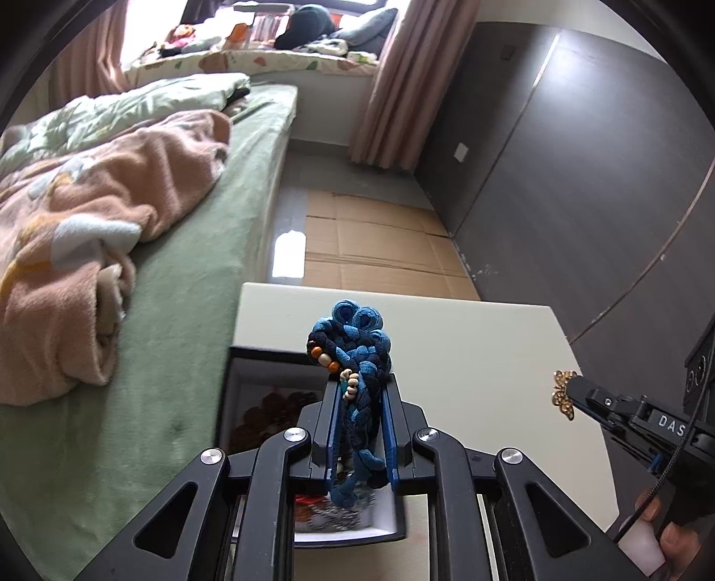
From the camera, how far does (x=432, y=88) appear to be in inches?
42.57

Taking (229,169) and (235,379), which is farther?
(229,169)

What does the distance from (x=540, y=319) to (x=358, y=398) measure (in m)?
0.36

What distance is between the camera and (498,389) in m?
0.26

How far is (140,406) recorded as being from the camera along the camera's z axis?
0.512 ft

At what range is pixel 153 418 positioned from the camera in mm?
155

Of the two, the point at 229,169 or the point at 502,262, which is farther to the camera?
the point at 502,262

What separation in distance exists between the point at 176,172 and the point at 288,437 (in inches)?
14.64

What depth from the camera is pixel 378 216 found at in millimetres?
1212

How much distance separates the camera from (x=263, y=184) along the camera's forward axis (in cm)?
42.7

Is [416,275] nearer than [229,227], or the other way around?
[229,227]

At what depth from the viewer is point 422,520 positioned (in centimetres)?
16.3

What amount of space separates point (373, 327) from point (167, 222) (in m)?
0.29

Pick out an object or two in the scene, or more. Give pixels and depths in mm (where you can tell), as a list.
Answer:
- blue braided bracelet (353, 353)
- black box (268, 393): 183 mm

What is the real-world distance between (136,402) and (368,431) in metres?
0.19

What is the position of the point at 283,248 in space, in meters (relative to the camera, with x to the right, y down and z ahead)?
(-0.271, -0.222, 0.943)

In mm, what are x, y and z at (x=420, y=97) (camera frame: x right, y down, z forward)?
(330, -1161, 1144)

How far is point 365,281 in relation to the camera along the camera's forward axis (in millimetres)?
940
